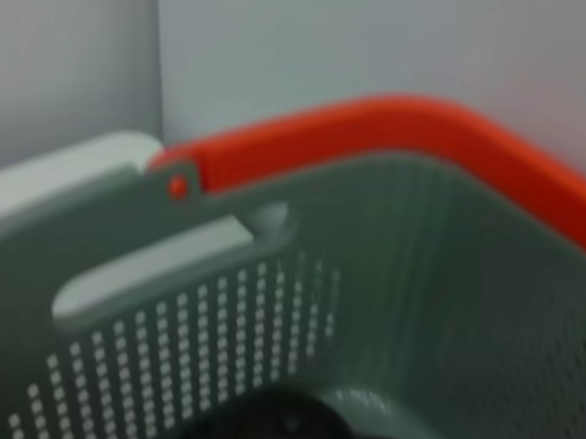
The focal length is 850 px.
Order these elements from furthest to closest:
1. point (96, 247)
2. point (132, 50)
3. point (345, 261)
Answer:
point (132, 50) > point (345, 261) > point (96, 247)

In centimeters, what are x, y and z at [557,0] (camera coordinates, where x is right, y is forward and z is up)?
(10.6, 34.7, 8.8)

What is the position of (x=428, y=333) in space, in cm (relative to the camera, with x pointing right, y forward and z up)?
(6.6, 41.7, -5.6)

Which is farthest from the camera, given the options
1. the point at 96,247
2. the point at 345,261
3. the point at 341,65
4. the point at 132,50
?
the point at 132,50

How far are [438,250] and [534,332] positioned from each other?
0.184ft

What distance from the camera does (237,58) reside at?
0.562 meters

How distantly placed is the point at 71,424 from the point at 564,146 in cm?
23.8

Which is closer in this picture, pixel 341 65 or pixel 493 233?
pixel 493 233

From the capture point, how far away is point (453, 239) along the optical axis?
37.7 cm

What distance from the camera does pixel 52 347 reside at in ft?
1.092

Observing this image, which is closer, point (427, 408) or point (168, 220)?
point (168, 220)

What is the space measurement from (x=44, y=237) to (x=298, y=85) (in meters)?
0.246

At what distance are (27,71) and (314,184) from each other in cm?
34.1

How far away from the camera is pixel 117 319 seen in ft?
1.124

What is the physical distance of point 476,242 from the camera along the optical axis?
365 millimetres

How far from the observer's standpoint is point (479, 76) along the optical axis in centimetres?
39.3

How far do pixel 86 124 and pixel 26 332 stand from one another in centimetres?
37.7

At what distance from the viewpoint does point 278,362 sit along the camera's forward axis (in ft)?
1.381

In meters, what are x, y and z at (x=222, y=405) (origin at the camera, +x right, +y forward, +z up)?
(-0.034, 0.412, -0.090)

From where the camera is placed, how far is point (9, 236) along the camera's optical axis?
0.292 m

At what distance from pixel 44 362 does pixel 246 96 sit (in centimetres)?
27.9

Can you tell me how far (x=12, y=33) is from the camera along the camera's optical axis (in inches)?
23.30

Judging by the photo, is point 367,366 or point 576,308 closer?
point 576,308
